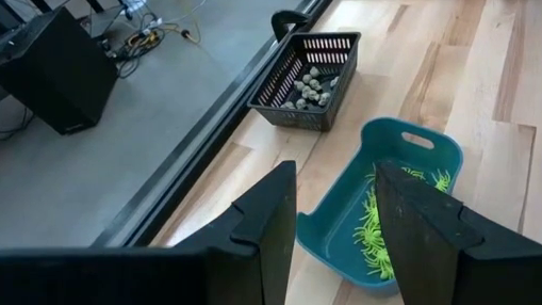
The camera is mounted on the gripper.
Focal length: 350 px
The fingertips would draw even with the teal bin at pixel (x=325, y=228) after a forward move of 7.2 inches.
The fingertips would draw even with the black basket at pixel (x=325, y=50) after a forward move of 16.6 inches.
To aim directly at the teal bin, the end effector must shift, in its own camera frame, down.
